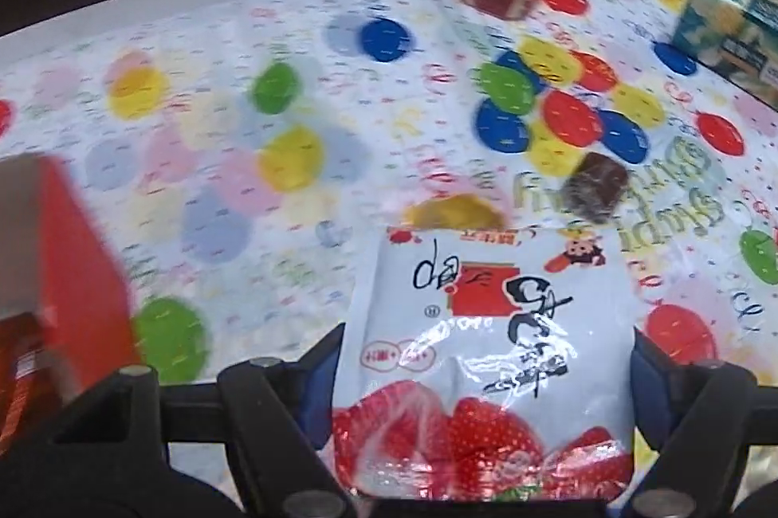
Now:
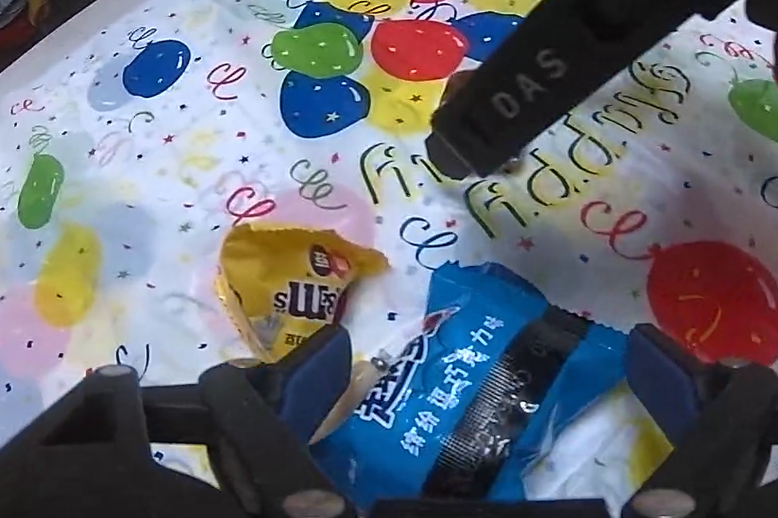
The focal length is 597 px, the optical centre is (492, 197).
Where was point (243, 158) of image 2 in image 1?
[439, 140]
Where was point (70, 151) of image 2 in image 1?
[305, 71]
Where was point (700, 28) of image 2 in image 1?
[745, 184]
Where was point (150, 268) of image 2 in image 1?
[358, 181]
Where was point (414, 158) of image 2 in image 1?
[547, 191]
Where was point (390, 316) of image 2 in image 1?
hidden
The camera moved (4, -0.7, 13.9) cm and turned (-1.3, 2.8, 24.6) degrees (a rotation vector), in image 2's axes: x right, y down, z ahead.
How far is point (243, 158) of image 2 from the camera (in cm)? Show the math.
Match in image 1: (439, 140)
Lens distortion: too large to triangulate
Estimated depth: about 23.5 cm
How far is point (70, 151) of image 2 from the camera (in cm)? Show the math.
Match in image 1: (305, 71)
Lens distortion: too large to triangulate
Estimated depth: about 24.9 cm
